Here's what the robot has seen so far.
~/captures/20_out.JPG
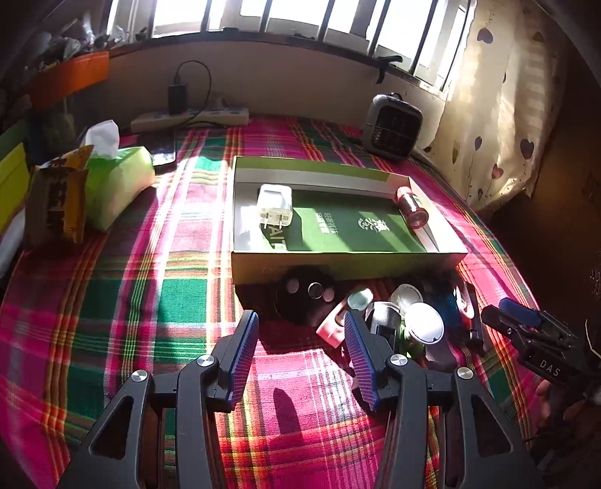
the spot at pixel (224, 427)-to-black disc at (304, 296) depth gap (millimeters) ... 50
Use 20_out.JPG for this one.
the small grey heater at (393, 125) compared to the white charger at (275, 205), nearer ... white charger
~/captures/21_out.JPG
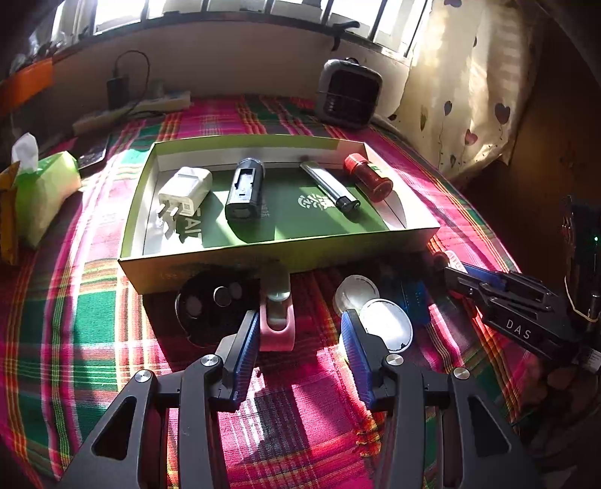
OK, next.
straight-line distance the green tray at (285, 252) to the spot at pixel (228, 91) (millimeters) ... 496
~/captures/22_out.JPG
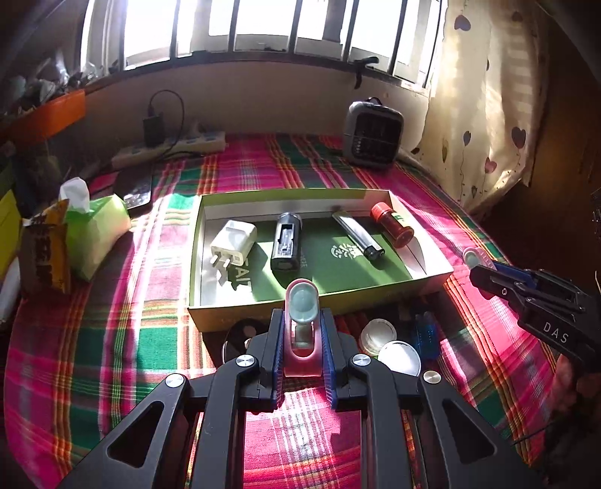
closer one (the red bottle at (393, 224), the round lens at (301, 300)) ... round lens
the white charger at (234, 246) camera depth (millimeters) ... 201
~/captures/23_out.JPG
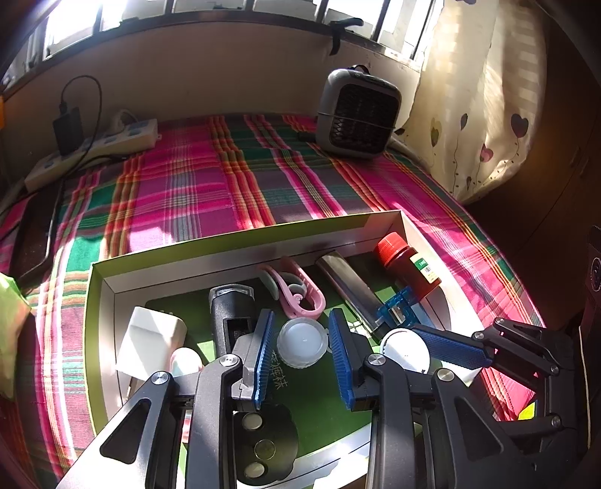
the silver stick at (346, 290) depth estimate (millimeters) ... 156
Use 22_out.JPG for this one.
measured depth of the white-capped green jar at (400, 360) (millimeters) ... 133
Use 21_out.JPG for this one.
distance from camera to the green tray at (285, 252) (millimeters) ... 132
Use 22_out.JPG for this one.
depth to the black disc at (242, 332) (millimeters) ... 147
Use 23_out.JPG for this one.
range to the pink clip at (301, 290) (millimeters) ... 141
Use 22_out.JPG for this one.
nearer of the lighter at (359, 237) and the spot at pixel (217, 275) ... spot at pixel (217, 275)
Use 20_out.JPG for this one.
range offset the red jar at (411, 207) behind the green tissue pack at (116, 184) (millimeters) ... 87
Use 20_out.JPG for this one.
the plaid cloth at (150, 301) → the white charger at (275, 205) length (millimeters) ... 134
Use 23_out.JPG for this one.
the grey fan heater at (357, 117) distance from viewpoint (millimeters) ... 271
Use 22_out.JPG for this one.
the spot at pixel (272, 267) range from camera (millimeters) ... 208
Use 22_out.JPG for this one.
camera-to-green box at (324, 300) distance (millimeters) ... 163
